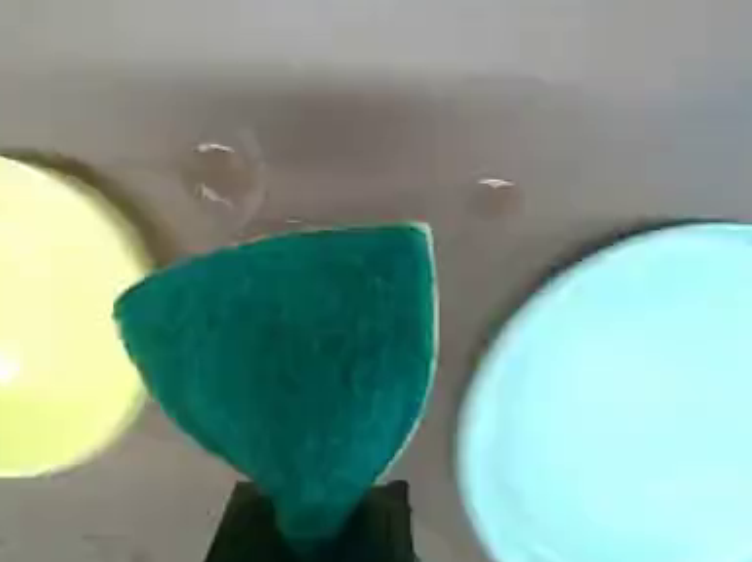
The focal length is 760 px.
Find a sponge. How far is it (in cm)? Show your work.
Location: (288, 346)
Edges: (264, 241), (339, 530)
Span in the image = sqrt((339 - 264)**2 + (530 - 241)**2) = 299 px
Actual span ~ 5.1 cm
Depth = focal length * actual span / span in the image = 760 * 5.1 / 299 = 13.0 cm
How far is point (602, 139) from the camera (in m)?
0.283
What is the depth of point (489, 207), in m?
0.291
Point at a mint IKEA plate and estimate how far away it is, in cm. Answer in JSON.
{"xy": [690, 418], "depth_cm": 31.8}
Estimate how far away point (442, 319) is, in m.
0.304
